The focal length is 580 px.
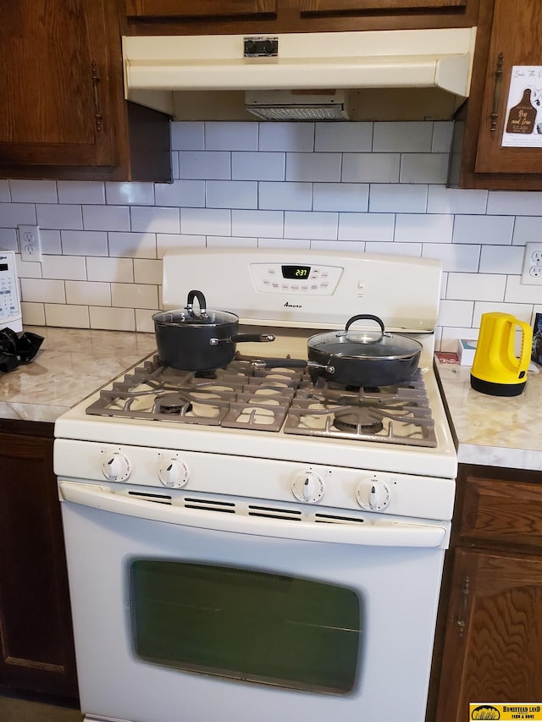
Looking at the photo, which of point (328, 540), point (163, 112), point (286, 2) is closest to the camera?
point (328, 540)

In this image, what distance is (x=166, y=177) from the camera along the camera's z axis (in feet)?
5.56

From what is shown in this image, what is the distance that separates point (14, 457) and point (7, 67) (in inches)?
37.4

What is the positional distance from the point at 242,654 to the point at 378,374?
66 cm

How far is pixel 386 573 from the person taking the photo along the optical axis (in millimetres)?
1083

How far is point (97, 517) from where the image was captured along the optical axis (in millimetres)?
1191

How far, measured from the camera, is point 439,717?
126 cm

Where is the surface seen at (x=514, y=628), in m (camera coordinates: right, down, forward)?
(0.50, 0.55, 1.18)

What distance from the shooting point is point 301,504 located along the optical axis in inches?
42.6

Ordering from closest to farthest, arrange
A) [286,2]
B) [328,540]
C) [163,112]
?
[328,540]
[286,2]
[163,112]

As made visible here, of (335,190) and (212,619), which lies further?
(335,190)

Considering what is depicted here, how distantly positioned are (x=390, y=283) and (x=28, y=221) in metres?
1.17

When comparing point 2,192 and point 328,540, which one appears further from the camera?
point 2,192

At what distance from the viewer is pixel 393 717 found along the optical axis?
1160 millimetres

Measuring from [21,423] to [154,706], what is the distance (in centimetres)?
70

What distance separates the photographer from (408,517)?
41.4 inches

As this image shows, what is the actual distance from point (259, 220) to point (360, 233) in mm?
300

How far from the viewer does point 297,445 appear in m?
1.06

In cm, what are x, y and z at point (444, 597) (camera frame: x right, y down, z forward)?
(35, 48, 118)

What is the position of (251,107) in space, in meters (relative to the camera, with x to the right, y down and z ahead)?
(-0.05, -0.64, 1.45)

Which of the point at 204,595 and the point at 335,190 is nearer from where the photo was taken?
the point at 204,595

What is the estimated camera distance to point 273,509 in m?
1.10

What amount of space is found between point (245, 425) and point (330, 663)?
522 millimetres
